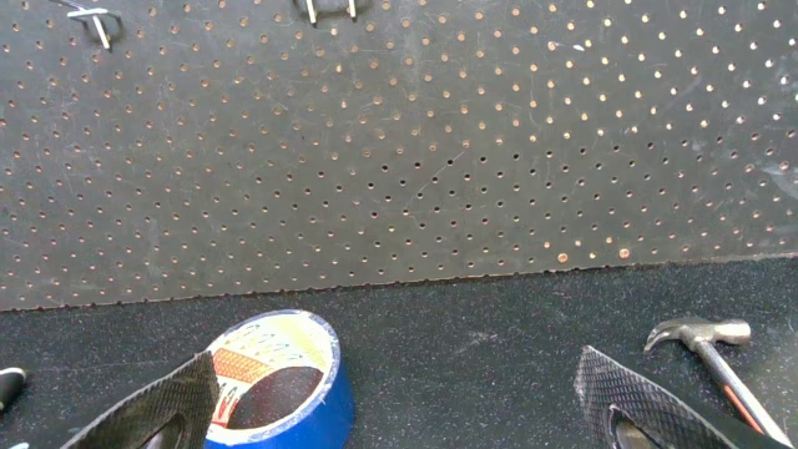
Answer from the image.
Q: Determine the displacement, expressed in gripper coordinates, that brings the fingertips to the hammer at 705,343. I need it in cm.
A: 19.2 centimetres right / 11.1 centimetres down / 12.1 centimetres forward
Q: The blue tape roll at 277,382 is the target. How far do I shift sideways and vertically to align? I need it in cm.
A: 8.4 centimetres left / 15.2 centimetres down
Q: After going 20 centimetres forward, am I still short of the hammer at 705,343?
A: no
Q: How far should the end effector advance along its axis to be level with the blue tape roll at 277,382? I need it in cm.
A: 12.1 centimetres
